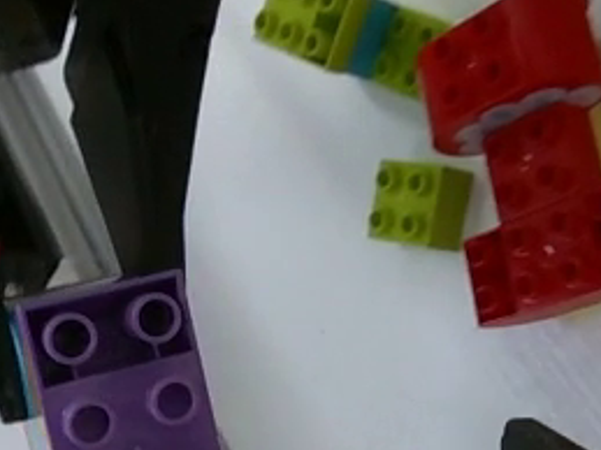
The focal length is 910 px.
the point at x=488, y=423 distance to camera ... 33.4 cm.
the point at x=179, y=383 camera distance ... 16.8 cm.
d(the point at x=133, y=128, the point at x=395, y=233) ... 18.5 cm.
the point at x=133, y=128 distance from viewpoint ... 18.2 cm.
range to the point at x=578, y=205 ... 28.7 cm.
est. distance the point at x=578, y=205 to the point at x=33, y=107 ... 43.6 cm.
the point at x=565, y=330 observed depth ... 31.6 cm.
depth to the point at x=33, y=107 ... 62.3 cm.
